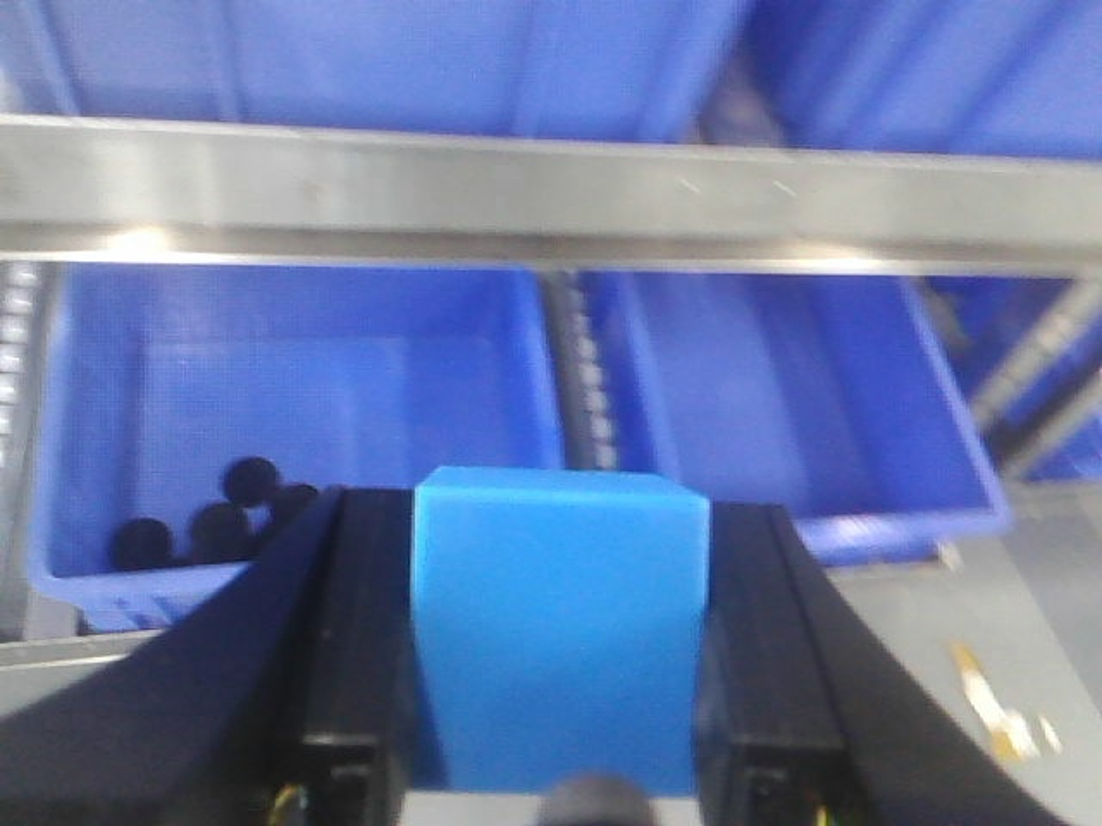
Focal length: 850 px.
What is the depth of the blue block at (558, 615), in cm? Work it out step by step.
Physical size ≈ 3.7 cm
Opposite edges: (554, 782), (562, 472)
Size in pixels = √((562 − 554)² + (782 − 472)²) = 310 px
Distance from the camera = focal length × physical size ÷ size in pixels = 850 × 3.7 ÷ 310 = 10.1 cm
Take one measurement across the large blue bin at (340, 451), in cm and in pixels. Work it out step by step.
Physical size ≈ 42.9 cm
Opposite edges: (40, 447), (561, 454)
Size in pixels = √((561 − 40)² + (454 − 447)²) = 521 px
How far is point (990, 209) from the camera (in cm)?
52.3
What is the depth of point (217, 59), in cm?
37.8
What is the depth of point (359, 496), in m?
0.110
